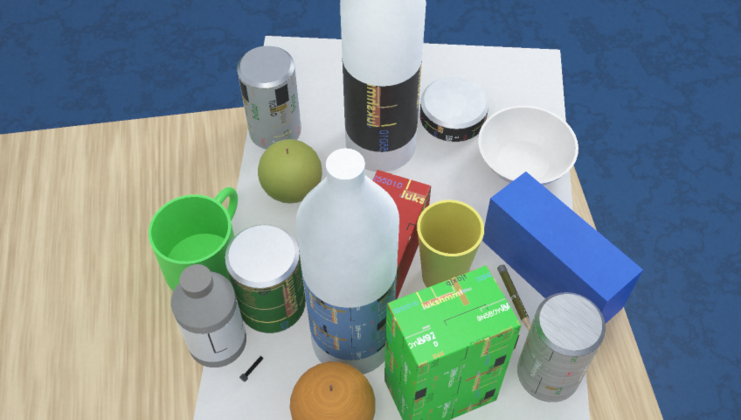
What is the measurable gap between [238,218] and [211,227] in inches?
1.63

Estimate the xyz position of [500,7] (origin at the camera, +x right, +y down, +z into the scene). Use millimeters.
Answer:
(378, -590, 2475)

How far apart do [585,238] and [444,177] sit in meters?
0.213

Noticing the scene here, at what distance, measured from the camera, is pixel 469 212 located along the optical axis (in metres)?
0.890

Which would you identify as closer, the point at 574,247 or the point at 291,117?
the point at 574,247

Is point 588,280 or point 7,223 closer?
point 588,280

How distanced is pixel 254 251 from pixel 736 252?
5.002 ft

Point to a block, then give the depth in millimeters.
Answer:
(557, 247), 879 millimeters

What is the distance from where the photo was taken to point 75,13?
246.1 centimetres

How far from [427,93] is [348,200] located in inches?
16.79

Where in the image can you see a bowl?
(528, 143)

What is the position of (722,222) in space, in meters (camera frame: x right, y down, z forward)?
(0.853, 0.031, 2.059)

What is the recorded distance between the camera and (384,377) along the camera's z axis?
87.8 centimetres

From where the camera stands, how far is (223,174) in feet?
3.404

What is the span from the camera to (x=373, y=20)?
841 mm

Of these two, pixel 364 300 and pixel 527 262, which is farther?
pixel 527 262

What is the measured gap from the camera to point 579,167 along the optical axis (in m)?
2.151

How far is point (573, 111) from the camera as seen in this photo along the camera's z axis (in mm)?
2254

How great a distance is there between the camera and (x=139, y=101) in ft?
7.464
